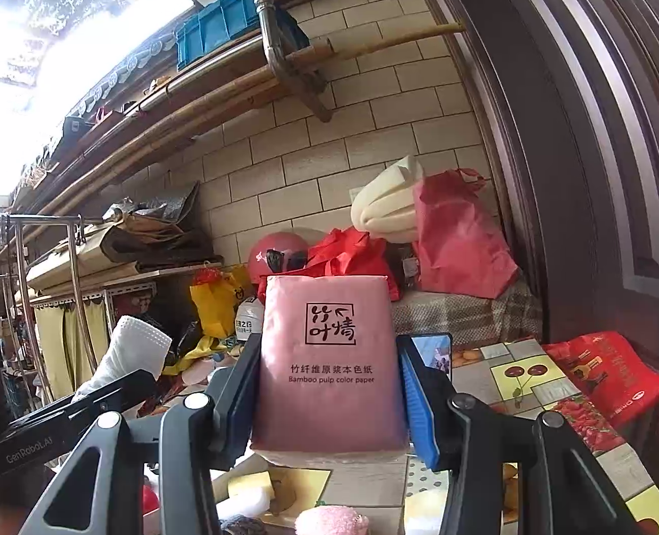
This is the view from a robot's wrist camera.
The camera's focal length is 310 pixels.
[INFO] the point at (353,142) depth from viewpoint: 116 centimetres
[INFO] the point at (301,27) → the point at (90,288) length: 151 centimetres
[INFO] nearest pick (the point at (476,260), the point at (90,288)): The point at (476,260)
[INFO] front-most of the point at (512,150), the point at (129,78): The point at (512,150)
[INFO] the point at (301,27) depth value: 117 centimetres
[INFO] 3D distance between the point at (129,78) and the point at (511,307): 218 centimetres
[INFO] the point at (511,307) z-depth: 68 centimetres
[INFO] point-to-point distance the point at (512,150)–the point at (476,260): 34 centimetres
